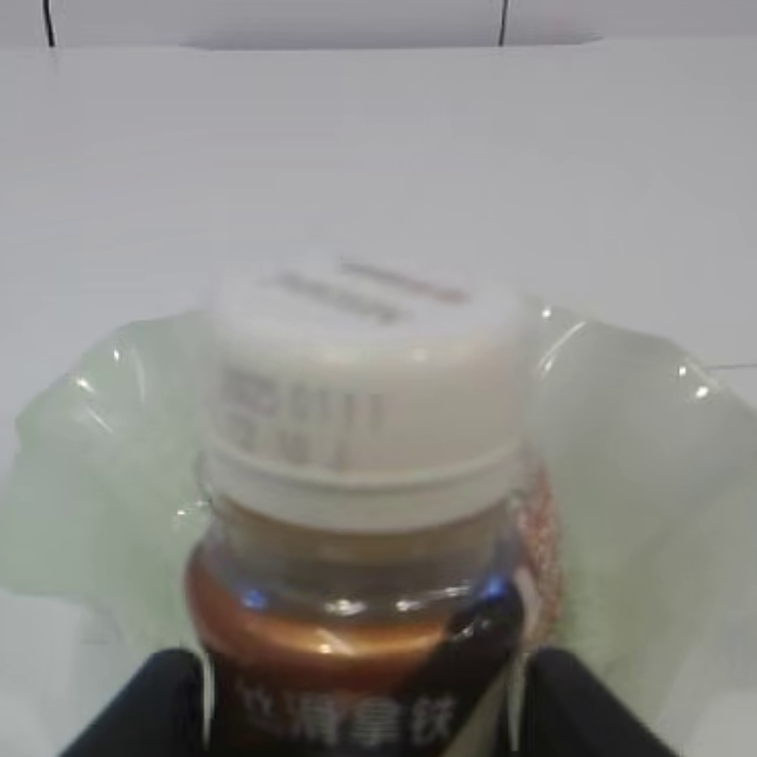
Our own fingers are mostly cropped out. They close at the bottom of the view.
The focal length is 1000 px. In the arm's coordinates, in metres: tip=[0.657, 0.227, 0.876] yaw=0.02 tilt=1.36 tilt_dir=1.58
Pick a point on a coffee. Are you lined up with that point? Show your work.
Coffee: pixel (364, 615)
Going straight down, the gripper lands at: (362, 721)
Offset right in the picture ≈ -0.001 m
Offset up in the picture ≈ -0.008 m, ignoring height (the point only appears above the landing spot because of the viewpoint)
Picture right, in the arm's axes = (cos(yaw), sin(yaw)) = (cos(0.02), sin(0.02)) = (1.000, 0.020)
Picture up, in the arm's axes = (-sin(yaw), cos(yaw)) = (-0.020, 1.000)
Move = offset right * picture right + offset up * picture up = -0.001 * (1.000, 0.020) + (-0.008) * (-0.020, 1.000) = (-0.001, -0.008) m
New position = tip + move = (0.657, 0.227) + (-0.001, -0.008) = (0.656, 0.219) m
Length of the move = sqrt((-0.001)^2 + (-0.008)^2) = 0.008 m
Lined up (within 0.02 m)? 0.008 < 0.02, so yes
